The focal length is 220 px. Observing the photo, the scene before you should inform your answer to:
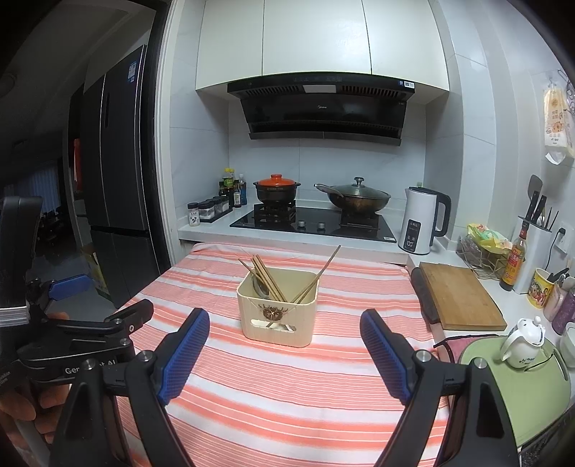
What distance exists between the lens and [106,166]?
926 mm

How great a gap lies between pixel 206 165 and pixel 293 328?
105.4cm

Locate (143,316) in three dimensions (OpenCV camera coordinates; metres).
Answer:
(-0.108, 0.053, 0.140)

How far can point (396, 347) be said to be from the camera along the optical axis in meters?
0.084

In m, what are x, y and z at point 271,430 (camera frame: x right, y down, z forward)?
(-0.021, 0.297, 0.270)

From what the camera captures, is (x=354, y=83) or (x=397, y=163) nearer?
(x=354, y=83)

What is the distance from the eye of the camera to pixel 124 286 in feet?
4.167

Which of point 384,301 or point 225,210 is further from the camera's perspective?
point 225,210

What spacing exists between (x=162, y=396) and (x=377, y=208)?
1019 mm

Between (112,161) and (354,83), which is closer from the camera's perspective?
(354,83)

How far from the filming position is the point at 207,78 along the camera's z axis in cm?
84.1

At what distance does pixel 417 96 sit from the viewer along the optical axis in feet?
2.633

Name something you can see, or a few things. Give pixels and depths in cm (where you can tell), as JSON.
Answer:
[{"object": "black range hood", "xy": [323, 111], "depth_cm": 97.9}, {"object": "metal spoon", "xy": [260, 286], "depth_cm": 52.0}, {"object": "white electric kettle", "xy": [421, 221], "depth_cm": 68.7}, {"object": "dark refrigerator", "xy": [115, 172], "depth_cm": 91.7}, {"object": "white teapot", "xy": [523, 341]}, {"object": "wooden cutting board", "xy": [460, 298], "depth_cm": 43.8}]

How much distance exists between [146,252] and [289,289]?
2.991ft

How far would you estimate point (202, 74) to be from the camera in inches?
32.92

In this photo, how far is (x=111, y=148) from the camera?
86.6 centimetres

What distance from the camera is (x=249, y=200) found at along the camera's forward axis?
4.800 ft

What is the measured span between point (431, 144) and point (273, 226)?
99.8 centimetres
